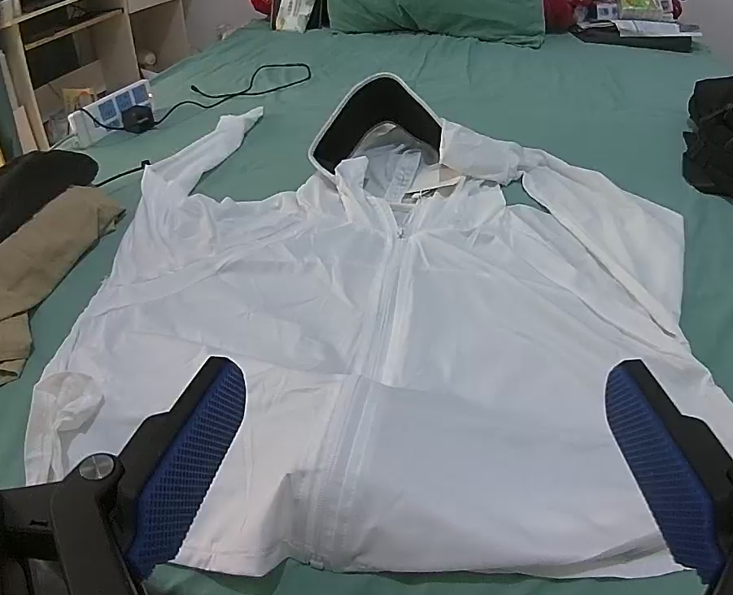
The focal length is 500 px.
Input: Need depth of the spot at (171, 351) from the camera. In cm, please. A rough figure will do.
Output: 40cm
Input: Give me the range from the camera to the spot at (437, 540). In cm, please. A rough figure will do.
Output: 24cm
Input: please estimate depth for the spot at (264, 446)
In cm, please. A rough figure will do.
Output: 28cm
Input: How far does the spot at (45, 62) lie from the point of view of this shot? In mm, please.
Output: 1554mm
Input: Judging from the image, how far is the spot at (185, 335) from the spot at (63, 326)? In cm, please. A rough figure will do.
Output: 16cm
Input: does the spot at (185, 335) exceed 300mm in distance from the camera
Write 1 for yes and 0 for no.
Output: 1
